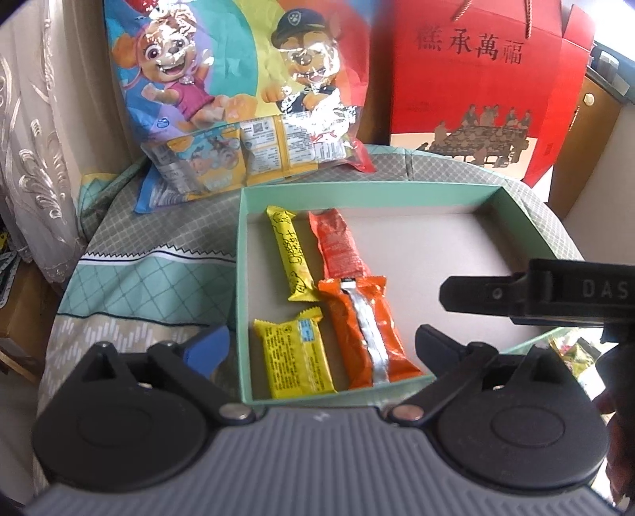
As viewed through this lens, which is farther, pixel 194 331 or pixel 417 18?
pixel 417 18

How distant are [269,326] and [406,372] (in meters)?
0.13

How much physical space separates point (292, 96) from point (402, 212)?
219 mm

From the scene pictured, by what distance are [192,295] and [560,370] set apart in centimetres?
30.9

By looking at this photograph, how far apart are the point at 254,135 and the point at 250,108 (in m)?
0.04

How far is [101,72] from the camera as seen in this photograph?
1.014 ft

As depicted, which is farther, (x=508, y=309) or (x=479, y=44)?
(x=479, y=44)

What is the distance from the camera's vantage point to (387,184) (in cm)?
35.9

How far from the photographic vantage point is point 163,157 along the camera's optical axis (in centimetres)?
34.3

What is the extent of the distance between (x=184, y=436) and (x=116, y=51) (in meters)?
0.40

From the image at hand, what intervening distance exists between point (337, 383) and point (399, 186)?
0.820 feet

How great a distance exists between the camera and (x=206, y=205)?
1.248ft

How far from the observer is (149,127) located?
307mm

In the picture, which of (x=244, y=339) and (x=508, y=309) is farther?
(x=244, y=339)

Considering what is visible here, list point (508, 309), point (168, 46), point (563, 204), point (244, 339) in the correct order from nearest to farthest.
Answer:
point (508, 309), point (244, 339), point (168, 46), point (563, 204)

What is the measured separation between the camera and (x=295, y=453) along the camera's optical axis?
4.8 cm

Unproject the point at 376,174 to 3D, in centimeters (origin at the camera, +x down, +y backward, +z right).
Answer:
(-13.7, -47.6, 9.5)

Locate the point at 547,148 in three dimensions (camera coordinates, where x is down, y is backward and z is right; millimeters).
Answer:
(-264, -530, 558)

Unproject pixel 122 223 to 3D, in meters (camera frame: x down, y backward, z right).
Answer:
(-0.048, -0.362, -0.291)

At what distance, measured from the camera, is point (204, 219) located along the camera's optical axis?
0.36m

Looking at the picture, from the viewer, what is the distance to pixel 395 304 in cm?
30.4

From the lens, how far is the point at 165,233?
1.128 ft

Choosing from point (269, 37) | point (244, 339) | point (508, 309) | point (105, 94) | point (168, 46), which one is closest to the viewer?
point (508, 309)
